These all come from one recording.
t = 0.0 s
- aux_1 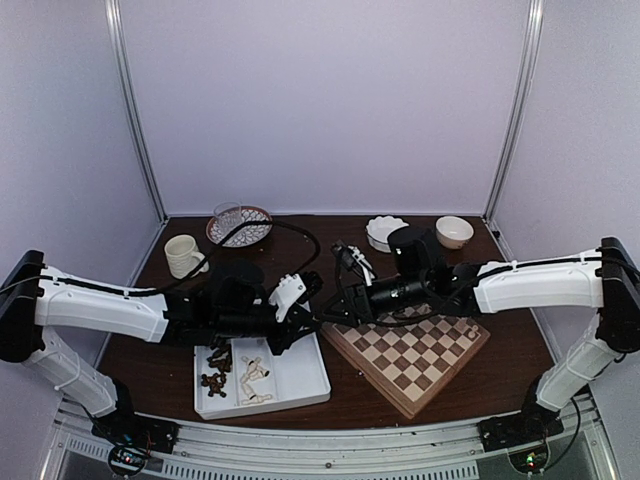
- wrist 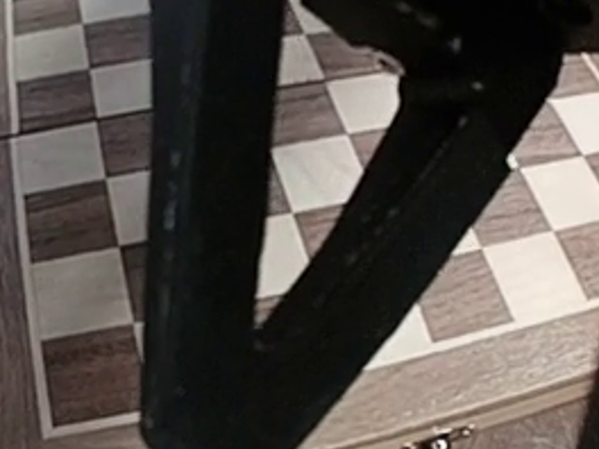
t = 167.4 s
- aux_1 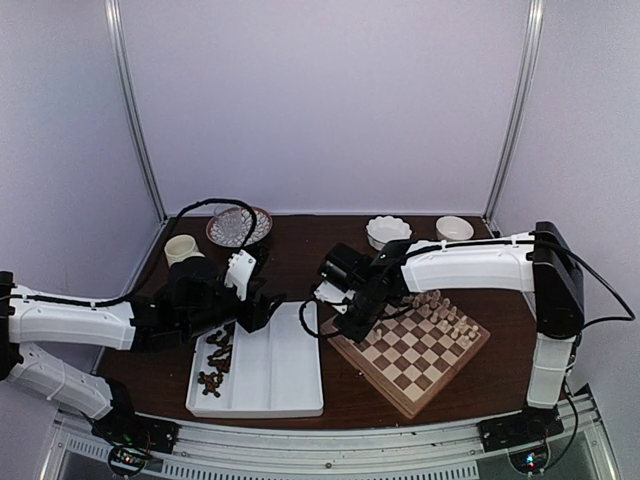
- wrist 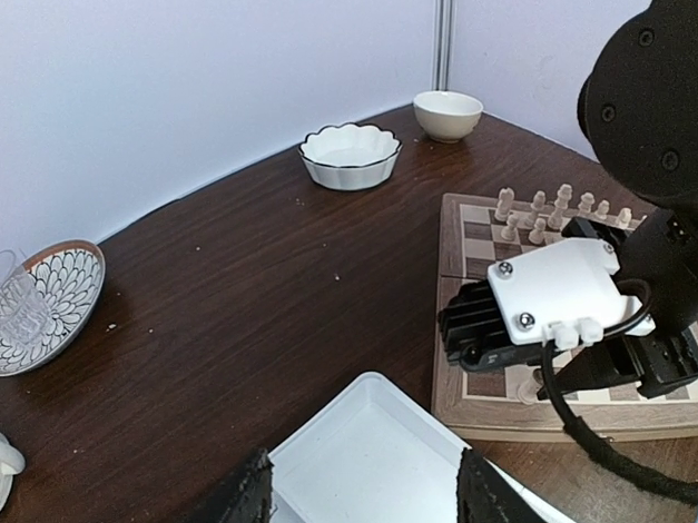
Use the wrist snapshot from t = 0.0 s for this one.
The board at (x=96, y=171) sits 269 mm from the camera.
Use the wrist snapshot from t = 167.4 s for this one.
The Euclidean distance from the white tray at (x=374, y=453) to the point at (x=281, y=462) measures 67 mm.
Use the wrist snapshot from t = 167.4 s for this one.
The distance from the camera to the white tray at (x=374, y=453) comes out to 244 mm.
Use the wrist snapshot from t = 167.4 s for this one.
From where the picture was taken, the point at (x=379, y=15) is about 601 mm away.
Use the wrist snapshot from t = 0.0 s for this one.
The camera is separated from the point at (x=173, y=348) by 74 mm.
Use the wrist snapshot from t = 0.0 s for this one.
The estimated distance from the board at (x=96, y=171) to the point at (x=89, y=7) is 94 mm.
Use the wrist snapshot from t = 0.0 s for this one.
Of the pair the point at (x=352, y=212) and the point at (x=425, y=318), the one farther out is the point at (x=425, y=318).
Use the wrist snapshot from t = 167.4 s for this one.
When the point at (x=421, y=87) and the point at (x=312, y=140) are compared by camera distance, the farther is the point at (x=421, y=87).
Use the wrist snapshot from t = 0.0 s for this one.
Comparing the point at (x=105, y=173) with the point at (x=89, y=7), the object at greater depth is the point at (x=89, y=7).
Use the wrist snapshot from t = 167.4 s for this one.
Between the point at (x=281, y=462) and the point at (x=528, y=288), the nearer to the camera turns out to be the point at (x=528, y=288).
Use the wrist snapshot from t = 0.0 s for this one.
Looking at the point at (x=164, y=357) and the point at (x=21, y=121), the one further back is the point at (x=21, y=121).
